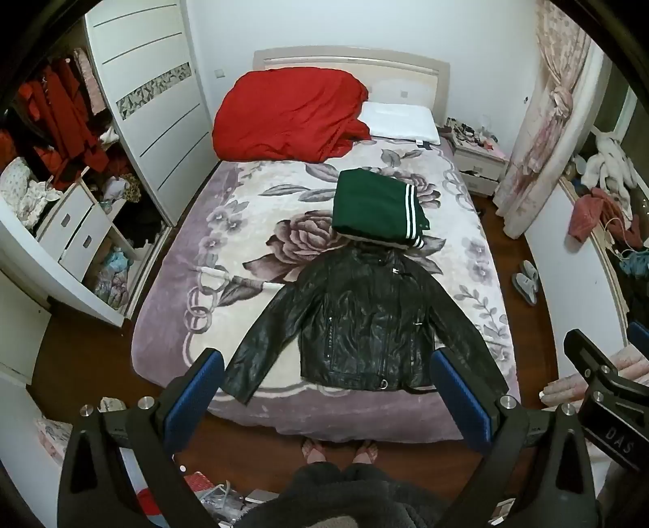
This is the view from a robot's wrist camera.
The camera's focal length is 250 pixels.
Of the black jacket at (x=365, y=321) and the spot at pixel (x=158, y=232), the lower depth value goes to the black jacket at (x=365, y=321).
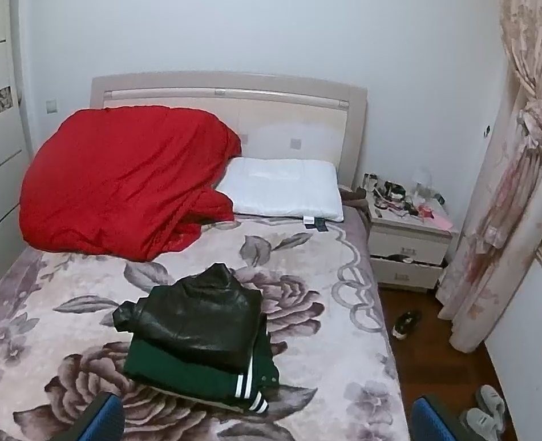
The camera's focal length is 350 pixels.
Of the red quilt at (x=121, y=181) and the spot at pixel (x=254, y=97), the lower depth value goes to the red quilt at (x=121, y=181).
